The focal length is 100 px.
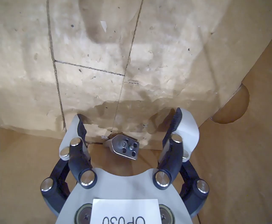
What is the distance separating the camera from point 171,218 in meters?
0.16

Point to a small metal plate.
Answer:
(125, 147)
